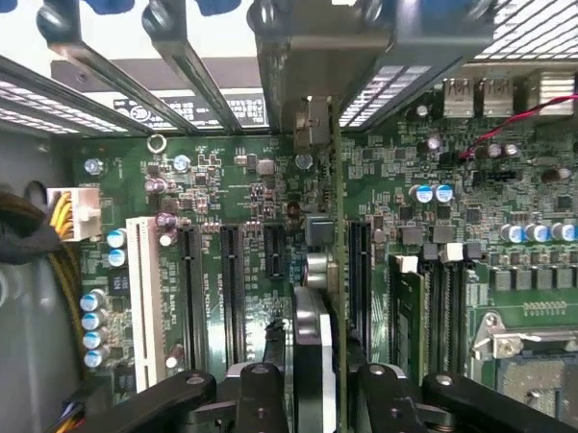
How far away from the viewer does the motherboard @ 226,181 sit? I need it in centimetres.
About 18.1 cm from the camera.
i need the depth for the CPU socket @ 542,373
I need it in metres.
Roughly 0.187 m.
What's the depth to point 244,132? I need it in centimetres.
Approximately 17.6 cm.
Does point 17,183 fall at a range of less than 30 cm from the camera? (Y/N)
Y.
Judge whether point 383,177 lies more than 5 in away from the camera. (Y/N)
Y.
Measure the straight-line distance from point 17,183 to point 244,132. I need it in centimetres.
Best guess: 9.6 cm.
